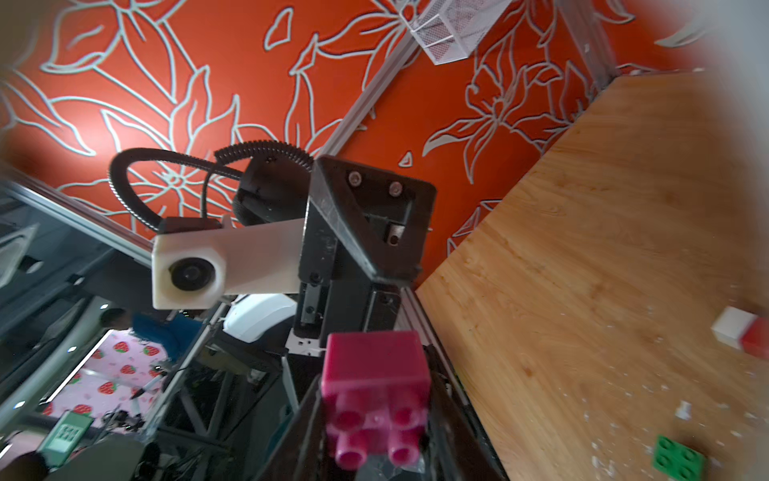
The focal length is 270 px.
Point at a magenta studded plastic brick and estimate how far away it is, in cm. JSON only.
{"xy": [375, 385], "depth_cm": 7.4}
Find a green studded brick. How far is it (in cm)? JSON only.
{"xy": [679, 461], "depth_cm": 27.4}
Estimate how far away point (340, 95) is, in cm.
59.8
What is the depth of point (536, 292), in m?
0.52
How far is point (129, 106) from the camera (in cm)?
51.8
